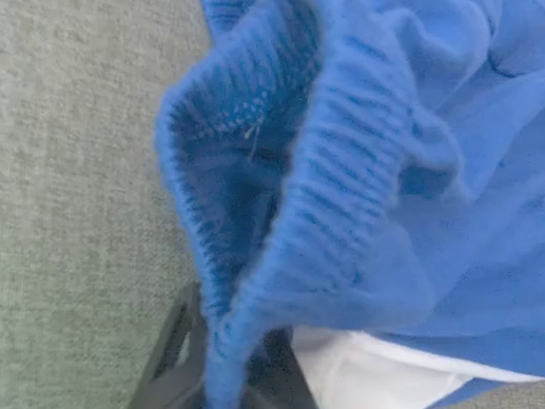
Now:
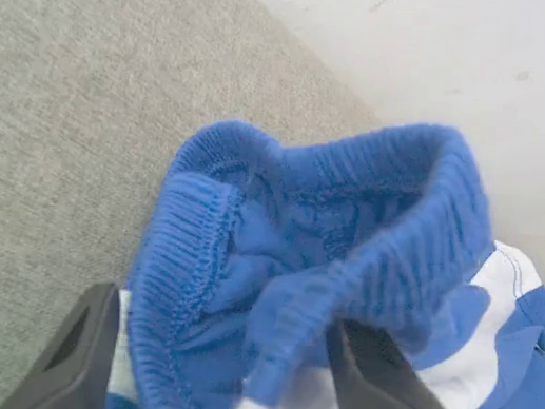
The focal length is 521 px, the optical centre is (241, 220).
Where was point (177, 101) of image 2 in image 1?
out of view
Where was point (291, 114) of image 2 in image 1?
out of view
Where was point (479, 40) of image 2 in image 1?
out of view
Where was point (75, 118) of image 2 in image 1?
out of view
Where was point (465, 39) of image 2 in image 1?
out of view
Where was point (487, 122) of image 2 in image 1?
out of view
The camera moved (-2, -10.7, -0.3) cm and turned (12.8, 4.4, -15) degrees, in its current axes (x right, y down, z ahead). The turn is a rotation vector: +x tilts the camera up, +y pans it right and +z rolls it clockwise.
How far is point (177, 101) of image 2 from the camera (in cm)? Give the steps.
Match in image 1: out of view, so can't triangulate
Depth ~ 18.7 cm
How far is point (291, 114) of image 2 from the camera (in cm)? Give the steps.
Match in image 1: out of view, so can't triangulate
Depth ~ 23.7 cm
